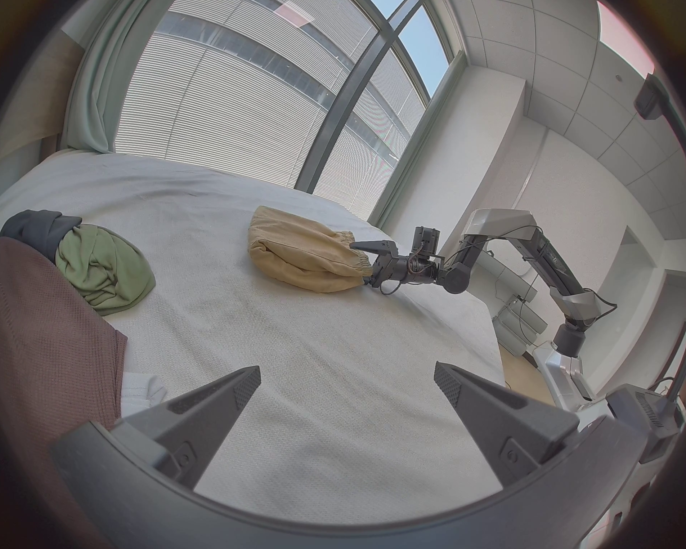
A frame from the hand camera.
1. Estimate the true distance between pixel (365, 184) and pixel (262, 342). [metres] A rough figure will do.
About 1.88 m
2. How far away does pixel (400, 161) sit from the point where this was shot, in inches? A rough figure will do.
About 69 in
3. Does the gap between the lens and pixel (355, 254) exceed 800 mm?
No
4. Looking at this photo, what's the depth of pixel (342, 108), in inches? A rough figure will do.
About 43 in
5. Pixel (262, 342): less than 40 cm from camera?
Yes
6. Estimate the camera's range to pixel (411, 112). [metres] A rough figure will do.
About 1.48 m
